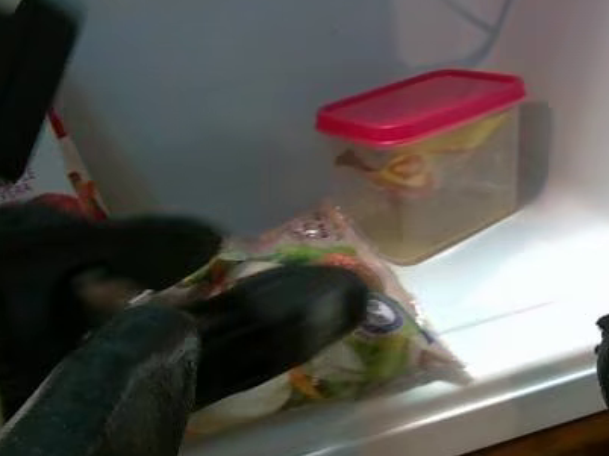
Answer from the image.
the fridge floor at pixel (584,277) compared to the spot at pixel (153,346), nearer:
the spot at pixel (153,346)
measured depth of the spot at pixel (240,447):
21 cm
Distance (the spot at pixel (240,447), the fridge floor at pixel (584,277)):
15 cm
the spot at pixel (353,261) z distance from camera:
27 cm
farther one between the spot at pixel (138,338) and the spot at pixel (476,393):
the spot at pixel (476,393)
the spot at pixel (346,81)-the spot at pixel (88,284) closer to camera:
the spot at pixel (88,284)
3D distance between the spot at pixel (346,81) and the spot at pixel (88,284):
25 cm
